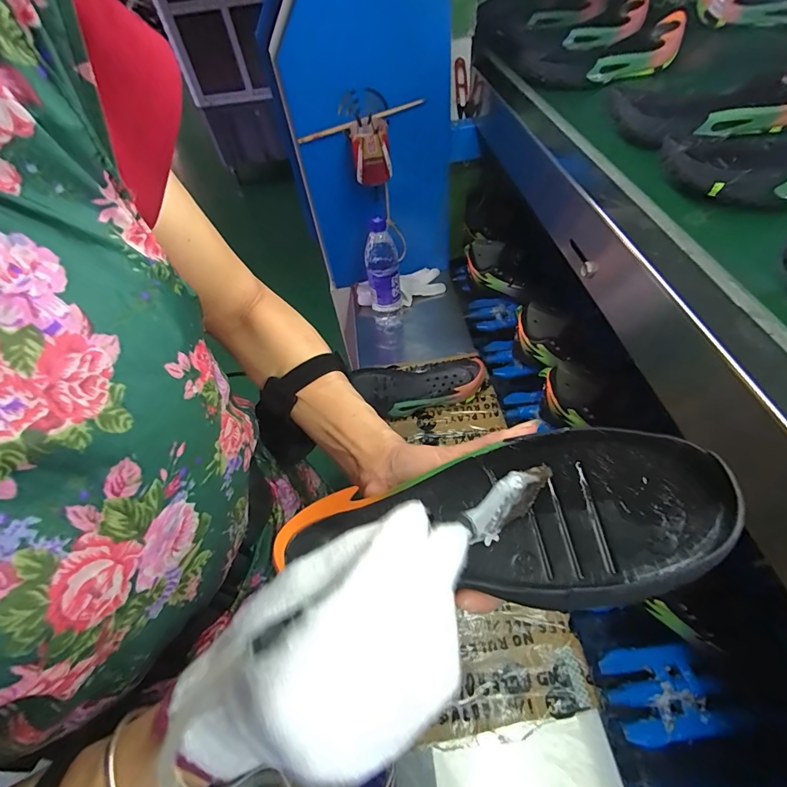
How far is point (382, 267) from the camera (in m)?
0.790
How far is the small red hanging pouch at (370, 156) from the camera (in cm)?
74.3
